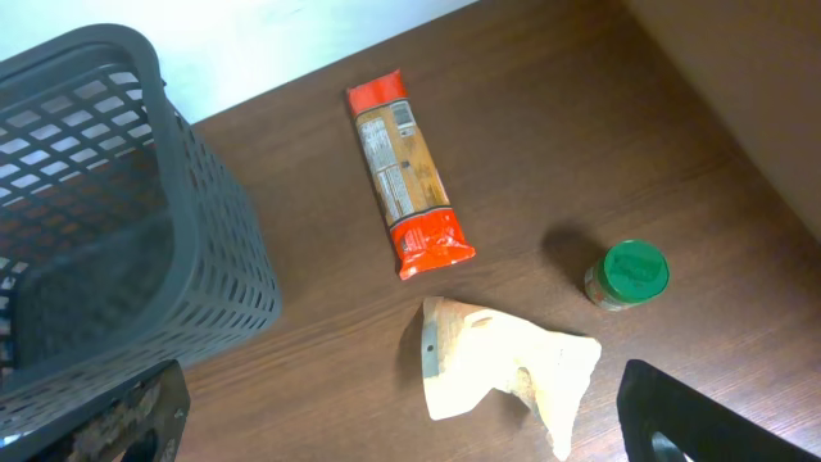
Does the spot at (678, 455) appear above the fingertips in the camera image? No.
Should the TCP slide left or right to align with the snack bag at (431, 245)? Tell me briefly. Hmm, right.
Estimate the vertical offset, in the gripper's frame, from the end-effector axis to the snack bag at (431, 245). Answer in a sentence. It's 17.0 centimetres down in the gripper's frame.
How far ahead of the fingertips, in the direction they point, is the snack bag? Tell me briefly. Around 40.8 centimetres forward.
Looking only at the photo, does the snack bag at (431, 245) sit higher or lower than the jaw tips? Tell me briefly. The snack bag at (431, 245) is higher in the photo.
